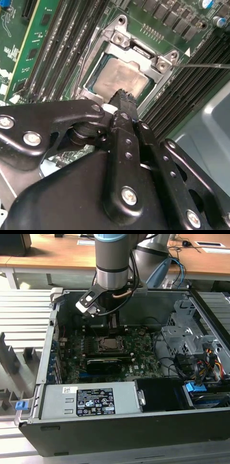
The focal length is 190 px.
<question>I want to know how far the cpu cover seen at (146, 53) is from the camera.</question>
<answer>The depth is 16.8 centimetres.</answer>
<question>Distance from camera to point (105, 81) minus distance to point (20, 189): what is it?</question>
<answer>Estimated 11.8 centimetres.</answer>
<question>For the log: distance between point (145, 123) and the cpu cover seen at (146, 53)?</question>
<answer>That's roughly 7.0 centimetres.</answer>
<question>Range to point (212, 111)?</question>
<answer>Estimated at 19.6 centimetres.</answer>
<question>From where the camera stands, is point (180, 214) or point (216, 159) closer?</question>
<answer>The nearer one is point (180, 214).</answer>
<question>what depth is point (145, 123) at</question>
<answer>Depth: 13.3 centimetres.</answer>
